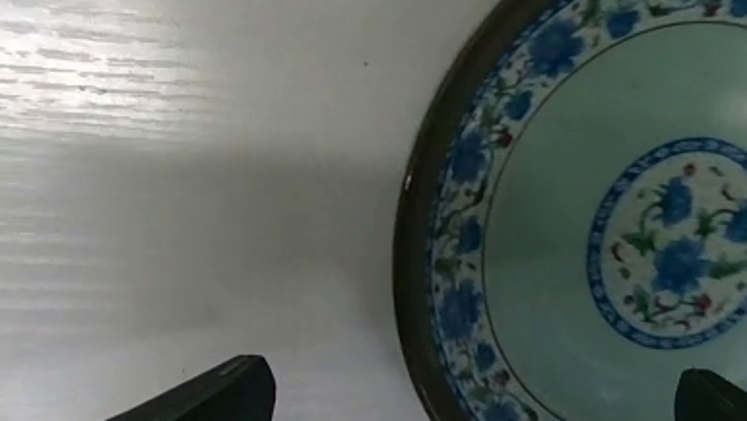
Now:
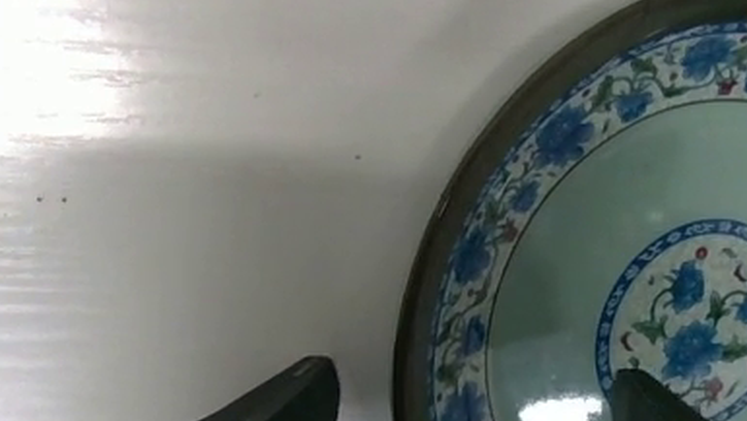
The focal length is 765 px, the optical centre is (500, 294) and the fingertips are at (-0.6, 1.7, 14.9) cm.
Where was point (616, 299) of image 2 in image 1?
[606, 210]
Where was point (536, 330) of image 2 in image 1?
[529, 236]
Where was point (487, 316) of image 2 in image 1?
[483, 217]
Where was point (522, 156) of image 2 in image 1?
[515, 64]
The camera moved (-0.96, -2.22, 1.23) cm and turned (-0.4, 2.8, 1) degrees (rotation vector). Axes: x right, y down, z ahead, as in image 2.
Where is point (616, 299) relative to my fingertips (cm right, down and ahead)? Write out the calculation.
In image 1: (606, 210)
Lens distortion: small
Corrected for the turn = (606, 210) rotated by (0.4, -2.8, -1) degrees = (567, 204)
Shift in y = 204 - 299 = -95 px
Pixels from centre = 204 - 294 = -90 px
Depth = (focal length * move down - pixels from centre * move ahead) / shift = (765 * (-2.22) - (-90) * 1.23) / (-95) = (-1698.3 - (-110.7)) / (-95) = -1587.6 / (-95) = 16.7 cm
Right of the camera = (x - centre x) * depth / focal length = (616 - 500) * 16.7 / 765 = 2.5 cm
Down from the camera = (y - centre y) * depth / focal length = (299 - 294) * 16.7 / 765 = 0.1 cm
From the fingertips = (right, down, depth) - fingertips = (2.5, 0.1, 16.7) - (-0.6, 1.7, 14.9) = (3.1, -1.6, 1.8) cm
Between the fingers? no
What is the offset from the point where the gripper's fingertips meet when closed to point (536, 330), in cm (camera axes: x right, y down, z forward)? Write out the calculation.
In image 1: (529, 236)
Lens distortion: small
Corrected for the turn = (529, 236) rotated by (0.4, -2.8, -1) degrees = (491, 230)
Shift in y = 230 - 330 = -100 px
Pixels from centre = 230 - 294 = -64 px
Depth = (focal length * move down - pixels from centre * move ahead) / shift = (765 * (-2.22) - (-64) * 1.23) / (-100) = (-1698.3 - (-78.72)) / (-100) = -1619.58 / (-100) = 16.2 cm
Right of the camera = (x - centre x) * depth / focal length = (536 - 500) * 16.2 / 765 = 0.8 cm
Down from the camera = (y - centre y) * depth / focal length = (330 - 294) * 16.2 / 765 = 0.8 cm
From the fingertips = (right, down, depth) - fingertips = (0.8, 0.8, 16.2) - (-0.6, 1.7, 14.9) = (1.4, -0.9, 1.3) cm
Between the fingers? maybe
